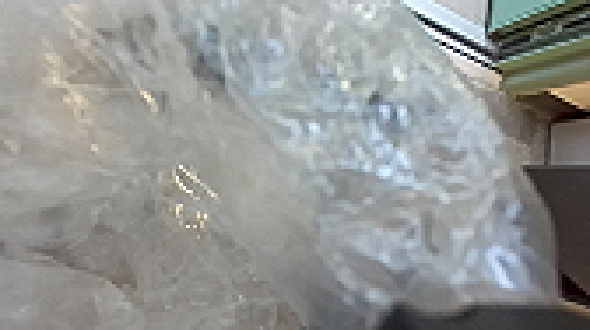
deeper of the spot at [542, 40] and the spot at [472, 310]: spot at [542, 40]
the spot at [507, 36] range from camera (centimeters): 108.6
distance from camera to the spot at [510, 121] (centimeters): 116.0
the spot at [510, 121] / the spot at [542, 40] distance (centimeters): 28.2
camera depth of the spot at [475, 47] (centimeters): 107.4
